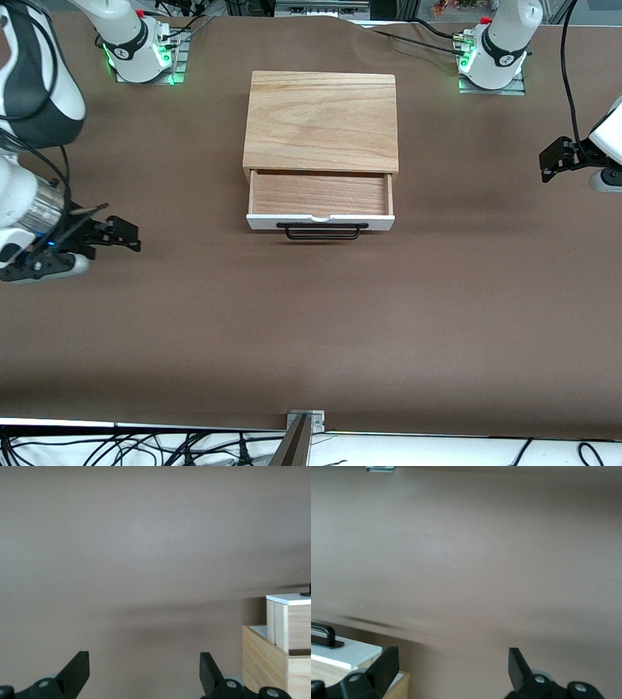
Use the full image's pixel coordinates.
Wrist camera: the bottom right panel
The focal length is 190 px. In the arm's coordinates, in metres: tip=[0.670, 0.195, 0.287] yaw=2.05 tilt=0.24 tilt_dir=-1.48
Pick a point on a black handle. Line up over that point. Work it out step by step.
Black handle: at (330, 635)
Where the gripper would land: (488, 605)
Offset right in the image ≈ -0.282 m
Offset up in the image ≈ -0.043 m
Image right, in the arm's axes = (cos(yaw), sin(yaw)) = (cos(2.05), sin(2.05)) = (-0.461, 0.887)
Image up, in the arm's axes = (-sin(yaw), cos(yaw)) = (-0.887, -0.461)
Move = offset right × image right + offset up × image up = -0.282 × (-0.461, 0.887) + (-0.043) × (-0.887, -0.461) = (0.168, -0.230) m
Goal = tip + move = (0.670, 0.195) + (0.168, -0.230) = (0.838, -0.035) m
Distance to move = √(0.168² + (-0.230)²) = 0.285 m
Lined up before moving (within 0.02 m)? 0.285 ≥ 0.02, so no
